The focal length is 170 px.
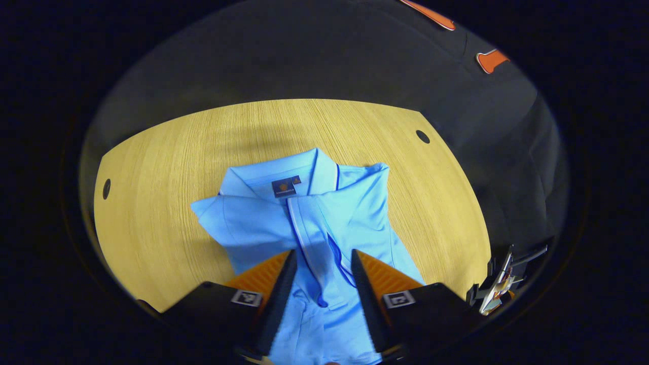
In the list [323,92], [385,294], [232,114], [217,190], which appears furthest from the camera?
[323,92]

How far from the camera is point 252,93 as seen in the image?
0.849 feet

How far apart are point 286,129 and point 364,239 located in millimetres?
248

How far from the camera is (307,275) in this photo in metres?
0.16

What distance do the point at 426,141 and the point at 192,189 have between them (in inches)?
22.24

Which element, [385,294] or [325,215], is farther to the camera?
[325,215]

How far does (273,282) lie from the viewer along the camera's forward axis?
88mm

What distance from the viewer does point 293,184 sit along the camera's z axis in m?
0.22

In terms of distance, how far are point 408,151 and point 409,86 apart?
218mm

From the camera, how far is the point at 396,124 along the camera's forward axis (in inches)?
15.06

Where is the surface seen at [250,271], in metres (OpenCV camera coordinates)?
(-0.056, 0.074, 0.097)

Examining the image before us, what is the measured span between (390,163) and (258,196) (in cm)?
25.0

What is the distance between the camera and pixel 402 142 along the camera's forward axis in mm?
352

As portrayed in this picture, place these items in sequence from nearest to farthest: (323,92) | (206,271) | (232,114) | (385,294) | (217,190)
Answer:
(385,294) → (206,271) → (217,190) → (232,114) → (323,92)

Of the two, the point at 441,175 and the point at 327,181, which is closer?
the point at 327,181

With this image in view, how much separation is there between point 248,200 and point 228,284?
0.411ft

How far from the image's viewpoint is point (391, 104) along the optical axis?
0.42 meters

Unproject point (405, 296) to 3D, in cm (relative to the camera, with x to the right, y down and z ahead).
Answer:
(4.5, 6.9, 6.1)

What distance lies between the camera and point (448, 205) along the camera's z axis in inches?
11.67

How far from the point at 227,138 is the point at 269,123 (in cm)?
8.6

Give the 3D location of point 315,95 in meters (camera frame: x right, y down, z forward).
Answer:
(-0.020, -0.240, 0.323)

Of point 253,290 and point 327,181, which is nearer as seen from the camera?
point 253,290

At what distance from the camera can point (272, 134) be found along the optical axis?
26.5 cm
